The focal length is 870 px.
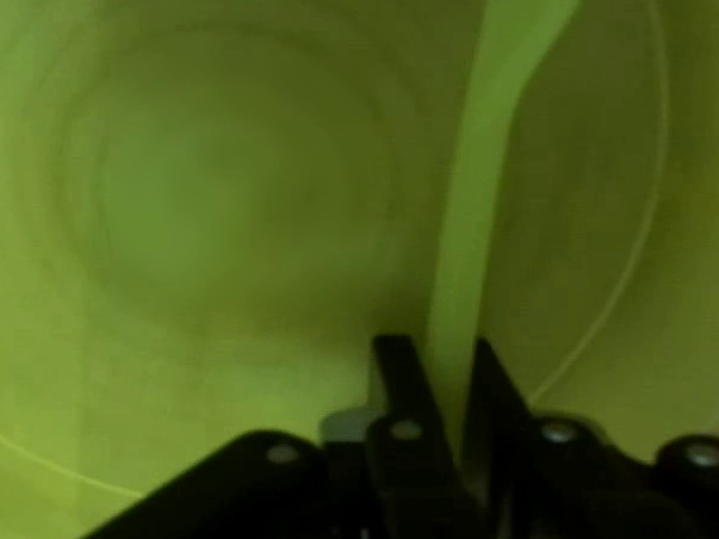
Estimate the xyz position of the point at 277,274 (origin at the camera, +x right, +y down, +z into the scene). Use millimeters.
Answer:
(-16, 1, 164)

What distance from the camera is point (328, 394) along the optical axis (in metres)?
0.175

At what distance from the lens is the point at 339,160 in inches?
6.02

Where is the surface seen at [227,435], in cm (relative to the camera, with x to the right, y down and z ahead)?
(-2.8, 3.5, 18.2)

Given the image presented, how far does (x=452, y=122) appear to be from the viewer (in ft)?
0.484

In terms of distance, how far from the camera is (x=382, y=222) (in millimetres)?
157

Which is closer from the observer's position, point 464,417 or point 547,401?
point 464,417

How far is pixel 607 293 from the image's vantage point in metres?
0.170

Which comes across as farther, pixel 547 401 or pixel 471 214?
pixel 547 401

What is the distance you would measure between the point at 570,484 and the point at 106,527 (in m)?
0.058

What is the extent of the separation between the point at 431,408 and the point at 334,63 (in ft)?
0.190

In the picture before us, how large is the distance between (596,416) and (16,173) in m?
0.120

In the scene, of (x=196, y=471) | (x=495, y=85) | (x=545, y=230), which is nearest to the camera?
(x=196, y=471)

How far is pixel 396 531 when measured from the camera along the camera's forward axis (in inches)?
3.78

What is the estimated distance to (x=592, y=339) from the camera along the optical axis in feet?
0.573

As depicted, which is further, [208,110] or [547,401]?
[547,401]

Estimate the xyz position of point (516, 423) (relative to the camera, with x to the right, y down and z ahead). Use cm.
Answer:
(2.3, 2.3, 13.4)

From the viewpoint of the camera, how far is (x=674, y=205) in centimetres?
16.1

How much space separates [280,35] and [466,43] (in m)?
0.029

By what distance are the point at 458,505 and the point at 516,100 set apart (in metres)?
0.069

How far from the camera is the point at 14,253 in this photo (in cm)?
15.8

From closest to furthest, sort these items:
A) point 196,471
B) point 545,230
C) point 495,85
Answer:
point 196,471 < point 495,85 < point 545,230

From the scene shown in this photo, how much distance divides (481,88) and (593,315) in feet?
0.183
